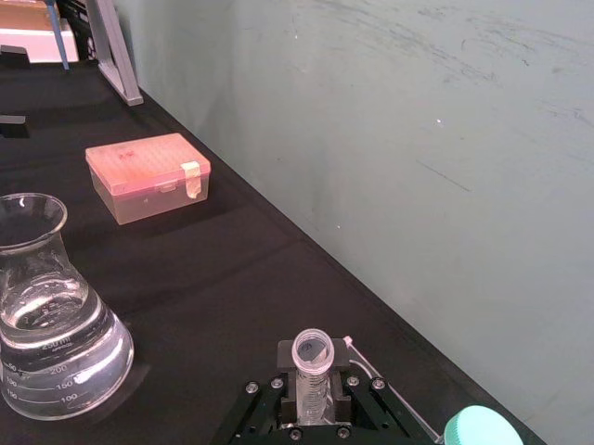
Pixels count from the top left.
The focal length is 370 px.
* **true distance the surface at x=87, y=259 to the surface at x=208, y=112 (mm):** 934
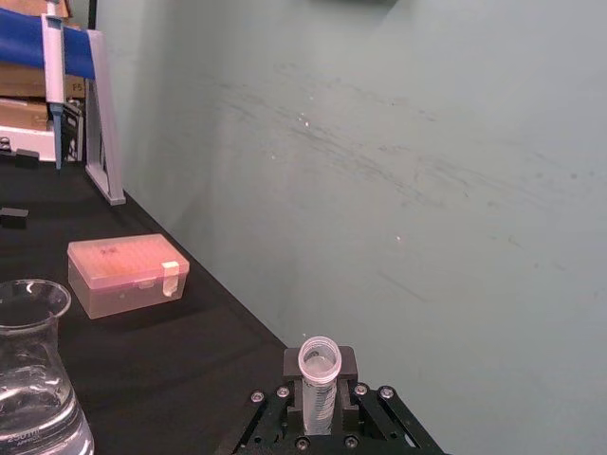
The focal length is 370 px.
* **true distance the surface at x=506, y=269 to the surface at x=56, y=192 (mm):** 775
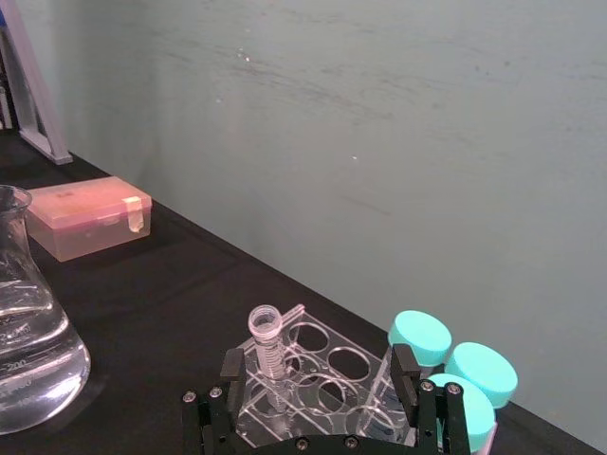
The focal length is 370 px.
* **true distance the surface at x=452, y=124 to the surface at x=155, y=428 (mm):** 605
